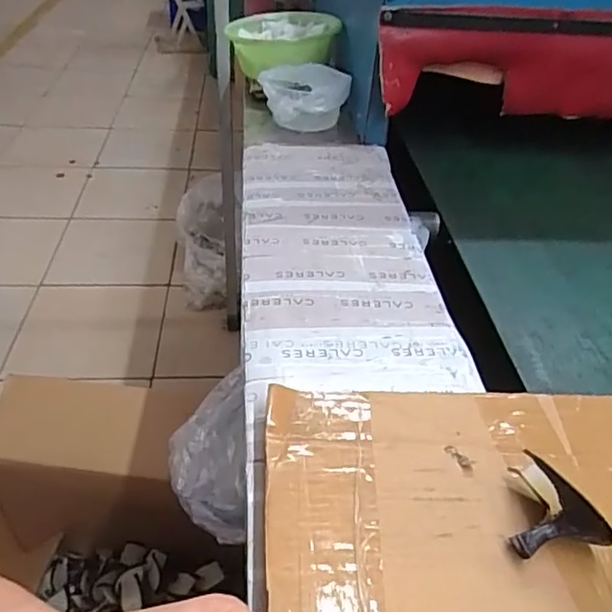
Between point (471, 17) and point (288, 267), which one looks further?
point (471, 17)

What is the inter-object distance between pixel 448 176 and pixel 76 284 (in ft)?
4.99

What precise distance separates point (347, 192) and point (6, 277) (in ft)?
5.39

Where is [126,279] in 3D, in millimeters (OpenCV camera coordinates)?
(-619, -91, 1995)

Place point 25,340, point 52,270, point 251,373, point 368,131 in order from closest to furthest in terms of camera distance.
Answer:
point 251,373
point 368,131
point 25,340
point 52,270

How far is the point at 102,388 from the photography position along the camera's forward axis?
107.8 centimetres

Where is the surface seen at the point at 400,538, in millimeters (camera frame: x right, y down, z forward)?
(59, 144, 361)

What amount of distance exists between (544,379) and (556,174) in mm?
433

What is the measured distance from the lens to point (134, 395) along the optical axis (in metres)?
1.07

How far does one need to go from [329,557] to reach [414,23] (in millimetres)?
662

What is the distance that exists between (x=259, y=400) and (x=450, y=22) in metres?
0.57

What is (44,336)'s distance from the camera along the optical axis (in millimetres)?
1838

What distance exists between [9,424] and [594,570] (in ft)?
3.24

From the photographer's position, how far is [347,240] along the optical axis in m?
0.65

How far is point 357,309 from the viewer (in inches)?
21.58

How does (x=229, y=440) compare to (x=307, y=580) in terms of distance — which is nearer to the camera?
(x=307, y=580)

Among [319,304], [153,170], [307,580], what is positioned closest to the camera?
[307,580]

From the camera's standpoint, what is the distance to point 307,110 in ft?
2.80

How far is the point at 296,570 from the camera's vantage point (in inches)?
13.21

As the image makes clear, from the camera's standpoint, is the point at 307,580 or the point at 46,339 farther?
the point at 46,339

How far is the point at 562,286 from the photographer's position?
0.64 metres

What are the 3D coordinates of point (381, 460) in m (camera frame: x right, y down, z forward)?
(0.053, 0.108, 0.405)

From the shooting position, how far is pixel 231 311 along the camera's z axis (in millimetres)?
1822
